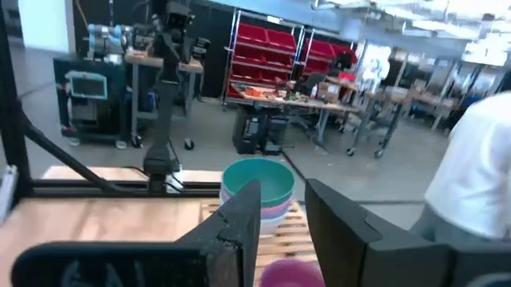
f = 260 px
gripper pushed 0.4 metres where it points... still short of the purple bowl at (290, 272)? True or false? False.
How much lateral travel brings the tool tip in line with the purple bowl at (290, 272)? Tell me briefly. About 0.043 metres to the right, I think.
In the wrist-mounted camera's frame, is an up or a down shift needed to point at the purple bowl at (290, 272)? Tell me briefly. Down, toward the purple bowl at (290, 272).
